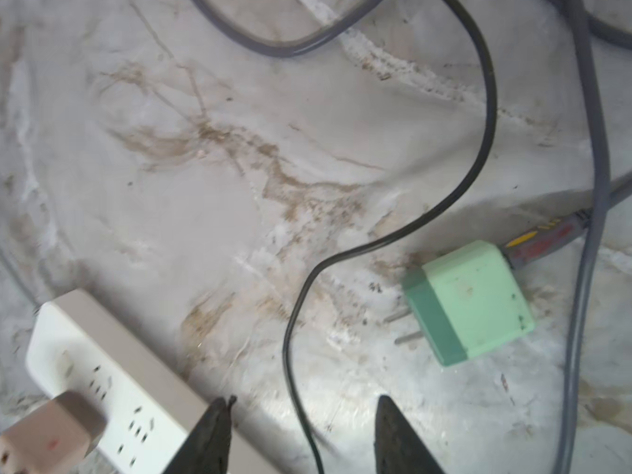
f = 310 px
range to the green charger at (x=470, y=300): 14.3 centimetres.
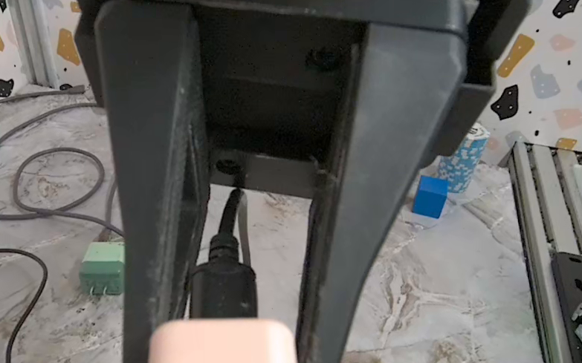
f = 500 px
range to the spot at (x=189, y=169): 10.4 centimetres.
